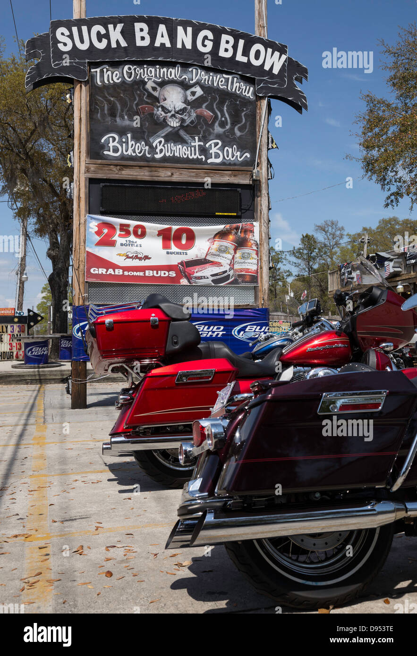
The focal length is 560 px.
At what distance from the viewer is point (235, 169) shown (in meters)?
11.2

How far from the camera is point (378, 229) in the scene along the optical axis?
63.4m

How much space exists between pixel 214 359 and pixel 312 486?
264 cm

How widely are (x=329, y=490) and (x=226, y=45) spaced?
34.3 feet

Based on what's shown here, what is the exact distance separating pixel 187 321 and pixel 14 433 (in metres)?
4.38

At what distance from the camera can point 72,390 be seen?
10.8m

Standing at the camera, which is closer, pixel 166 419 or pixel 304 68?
pixel 166 419

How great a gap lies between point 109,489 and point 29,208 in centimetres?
2406

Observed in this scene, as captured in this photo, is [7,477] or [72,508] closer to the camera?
[72,508]

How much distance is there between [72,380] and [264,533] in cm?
837

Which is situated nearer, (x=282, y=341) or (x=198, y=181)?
(x=282, y=341)

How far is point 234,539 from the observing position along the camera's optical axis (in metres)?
2.72

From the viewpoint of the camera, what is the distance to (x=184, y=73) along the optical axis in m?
11.0

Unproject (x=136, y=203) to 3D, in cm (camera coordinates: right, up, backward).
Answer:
(-137, 239, -1078)

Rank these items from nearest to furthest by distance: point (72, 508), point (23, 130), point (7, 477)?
point (72, 508) < point (7, 477) < point (23, 130)

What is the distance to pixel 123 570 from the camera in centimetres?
356

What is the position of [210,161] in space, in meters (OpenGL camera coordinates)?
(0.04, 3.28, -11.10)

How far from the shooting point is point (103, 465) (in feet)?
21.4

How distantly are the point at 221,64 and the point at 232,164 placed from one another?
1961 mm

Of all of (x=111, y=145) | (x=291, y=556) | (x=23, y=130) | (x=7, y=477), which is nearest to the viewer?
(x=291, y=556)

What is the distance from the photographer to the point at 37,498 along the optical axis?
525 cm

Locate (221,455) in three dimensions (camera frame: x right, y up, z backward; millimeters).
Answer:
(69, -688, -3043)

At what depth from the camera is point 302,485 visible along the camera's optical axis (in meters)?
2.86
